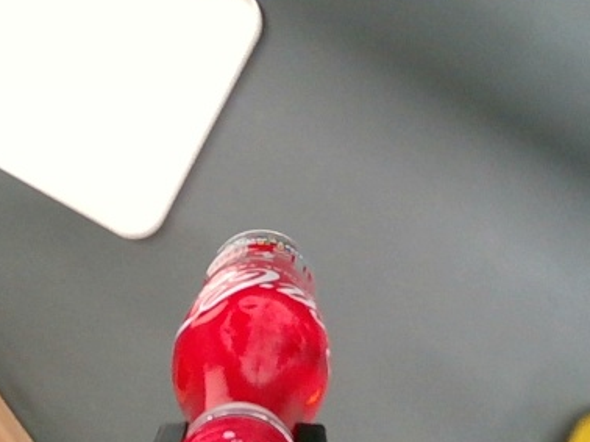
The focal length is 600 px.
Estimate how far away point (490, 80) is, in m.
0.572
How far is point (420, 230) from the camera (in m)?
0.595
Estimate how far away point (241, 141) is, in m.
0.594
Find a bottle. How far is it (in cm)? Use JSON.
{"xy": [250, 360], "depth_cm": 15.7}
